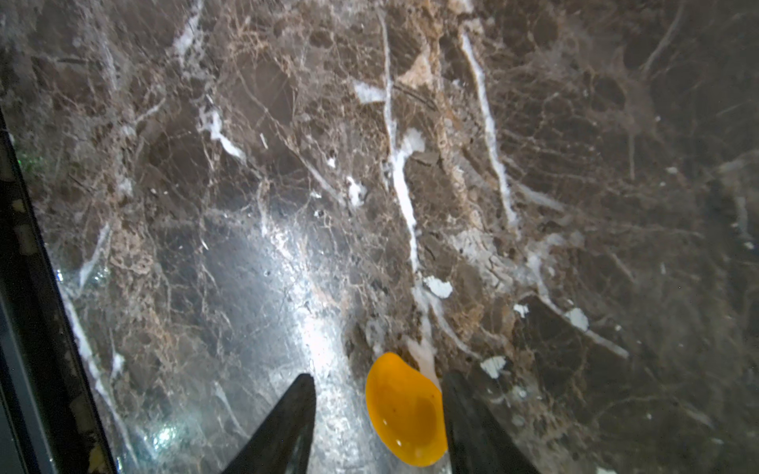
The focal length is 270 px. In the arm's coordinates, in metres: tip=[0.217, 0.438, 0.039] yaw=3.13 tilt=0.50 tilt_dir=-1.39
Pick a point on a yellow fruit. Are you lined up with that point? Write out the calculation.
Yellow fruit: at (404, 411)
Where the gripper would land: (378, 374)
Offset right in the image ≈ 0.010 m
Offset up in the image ≈ -0.010 m
Image right, in the arm's axes = (cos(yaw), sin(yaw)) = (cos(3.13), sin(3.13)) = (-1.000, 0.012)
Image up, in the arm's axes = (-sin(yaw), cos(yaw)) = (-0.012, -1.000)
Move = offset right × image right + offset up × image up = 0.010 × (-1.000, 0.012) + (-0.010) × (-0.012, -1.000) = (-0.010, 0.010) m
Goal = tip + move = (0.217, 0.438) + (-0.010, 0.010) = (0.207, 0.448) m
Length of the move = √((-0.010)² + 0.010²) = 0.014 m
Lined up (within 0.02 m)? 0.014 < 0.02, so yes
